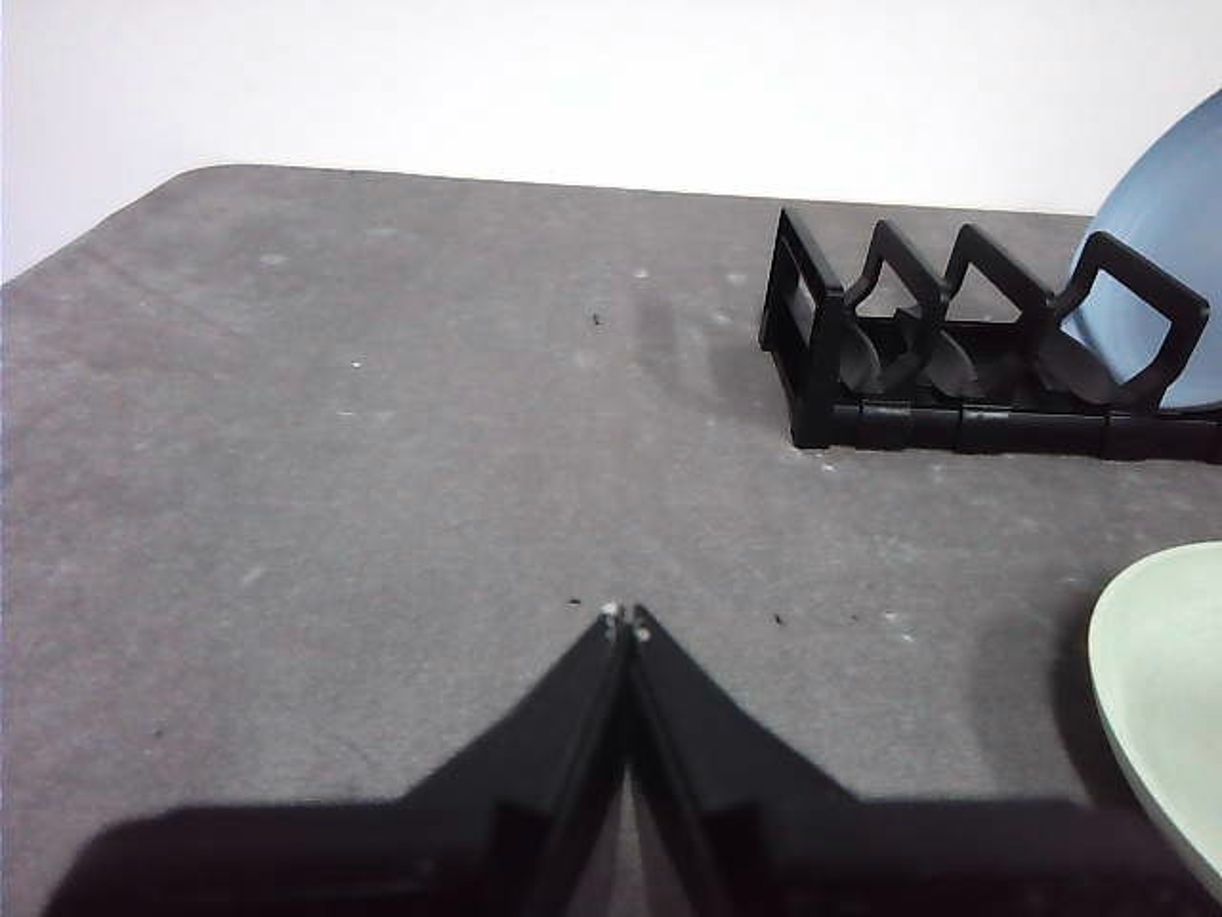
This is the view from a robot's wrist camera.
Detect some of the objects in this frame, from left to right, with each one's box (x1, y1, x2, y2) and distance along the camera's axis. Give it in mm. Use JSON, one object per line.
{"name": "black dish rack", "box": [760, 210, 1222, 464], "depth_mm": 407}
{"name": "light blue plate", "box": [1064, 92, 1222, 411], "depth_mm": 479}
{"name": "pale green bowl", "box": [1088, 543, 1222, 900], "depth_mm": 300}

